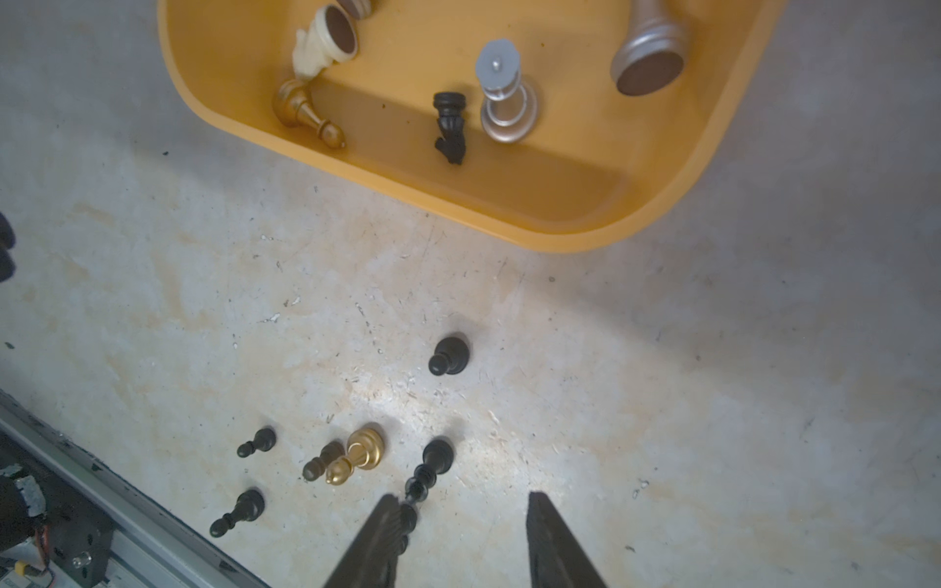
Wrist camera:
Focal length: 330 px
Prompt: Which horizontal and vertical shift centers the end effector on the black pawn at (x=250, y=505)?
Response: Move the gripper 16 cm left and 14 cm down.

Prompt: how far is the gold pawn at (x=364, y=444) off the gripper centerline, left or right?
Response: 7 cm left to line up with the gold pawn at (x=364, y=444).

